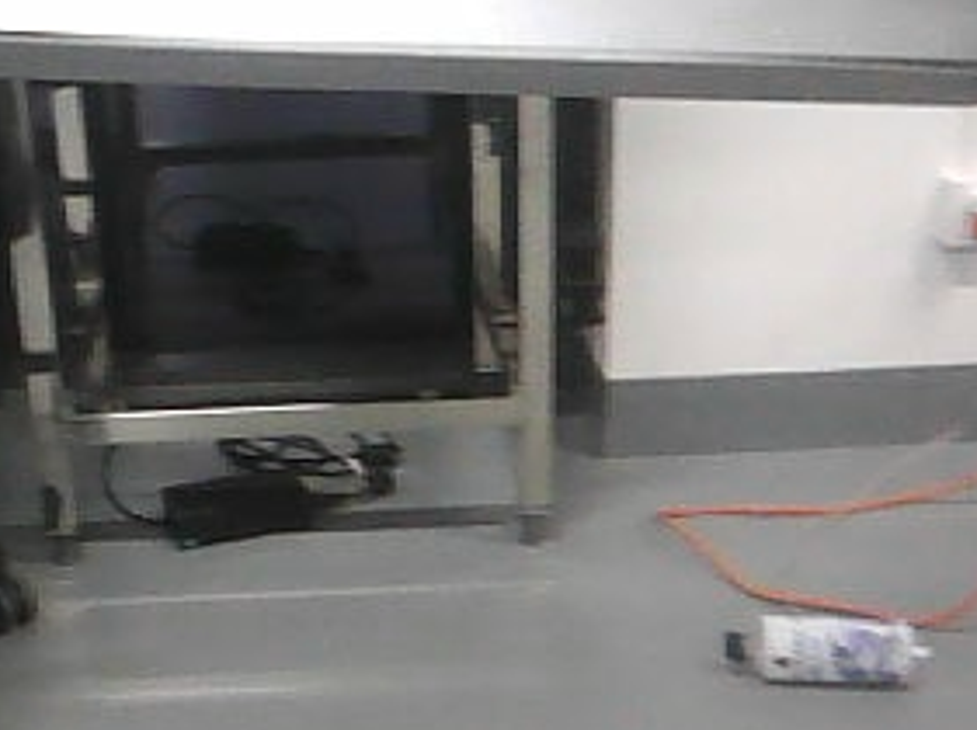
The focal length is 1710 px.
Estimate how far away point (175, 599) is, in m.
1.967
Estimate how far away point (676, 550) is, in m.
2.024
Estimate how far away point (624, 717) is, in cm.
173.3
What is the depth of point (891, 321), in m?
2.262
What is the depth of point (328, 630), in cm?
192.2
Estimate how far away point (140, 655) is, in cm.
185.8
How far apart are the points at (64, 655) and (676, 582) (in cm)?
69.0
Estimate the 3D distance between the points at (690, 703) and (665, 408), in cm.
60.6
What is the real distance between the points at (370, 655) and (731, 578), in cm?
42.8
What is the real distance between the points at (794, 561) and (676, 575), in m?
0.155
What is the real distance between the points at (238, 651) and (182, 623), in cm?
9.1
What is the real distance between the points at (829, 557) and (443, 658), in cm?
50.1
